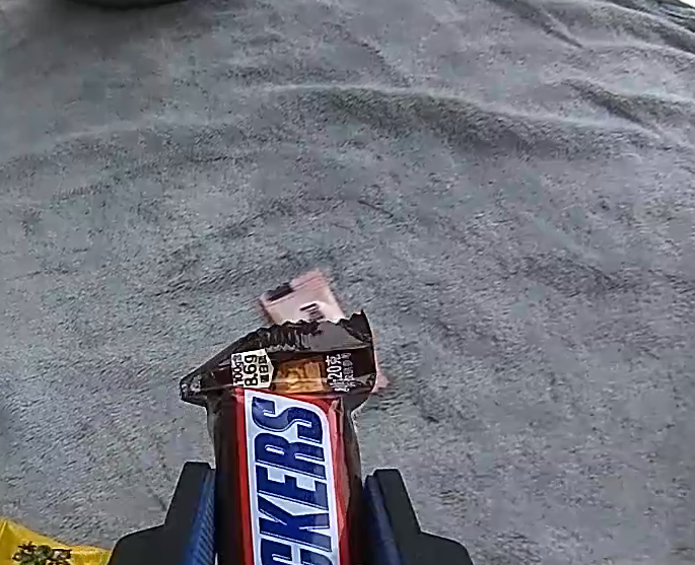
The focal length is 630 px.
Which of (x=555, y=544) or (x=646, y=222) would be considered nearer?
(x=555, y=544)

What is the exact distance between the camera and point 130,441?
17.8 cm

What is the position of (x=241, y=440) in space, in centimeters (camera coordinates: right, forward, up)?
(-2.0, 11.3, -3.0)

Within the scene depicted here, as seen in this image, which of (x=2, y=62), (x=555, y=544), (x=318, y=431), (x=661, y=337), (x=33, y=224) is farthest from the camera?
(x=2, y=62)

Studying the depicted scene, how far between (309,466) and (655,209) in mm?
191

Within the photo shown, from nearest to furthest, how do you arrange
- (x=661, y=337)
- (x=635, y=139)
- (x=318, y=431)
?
(x=318, y=431) → (x=661, y=337) → (x=635, y=139)

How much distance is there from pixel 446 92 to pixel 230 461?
0.203 m

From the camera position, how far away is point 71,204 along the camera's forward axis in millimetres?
229

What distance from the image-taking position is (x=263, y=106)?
25.4 cm

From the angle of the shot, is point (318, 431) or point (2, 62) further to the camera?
point (2, 62)

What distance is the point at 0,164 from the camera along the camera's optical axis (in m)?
0.242

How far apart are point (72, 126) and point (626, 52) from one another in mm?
276

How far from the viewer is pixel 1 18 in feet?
1.021

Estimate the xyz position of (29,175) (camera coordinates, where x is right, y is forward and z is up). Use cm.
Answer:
(-13.3, 23.8, 4.7)

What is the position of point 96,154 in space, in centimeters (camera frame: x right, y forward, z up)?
(-10.3, 24.3, 5.5)

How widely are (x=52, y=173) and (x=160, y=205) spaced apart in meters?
0.055

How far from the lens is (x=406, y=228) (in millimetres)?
224

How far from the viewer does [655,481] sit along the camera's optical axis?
0.174 metres

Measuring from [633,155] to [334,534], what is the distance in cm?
21.6

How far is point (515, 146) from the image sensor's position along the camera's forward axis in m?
0.245

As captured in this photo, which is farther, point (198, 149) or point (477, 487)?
point (198, 149)

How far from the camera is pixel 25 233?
0.222 m

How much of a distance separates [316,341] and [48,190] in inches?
6.33
